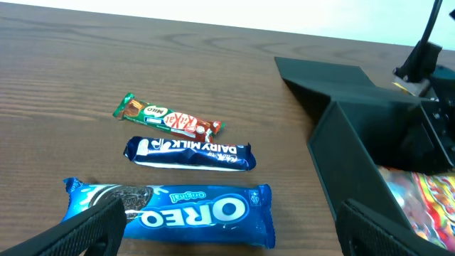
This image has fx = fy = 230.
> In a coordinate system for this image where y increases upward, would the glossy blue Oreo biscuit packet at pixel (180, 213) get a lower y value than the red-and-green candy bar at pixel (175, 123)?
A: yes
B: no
A
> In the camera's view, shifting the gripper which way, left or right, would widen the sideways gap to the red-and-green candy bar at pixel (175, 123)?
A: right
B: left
A
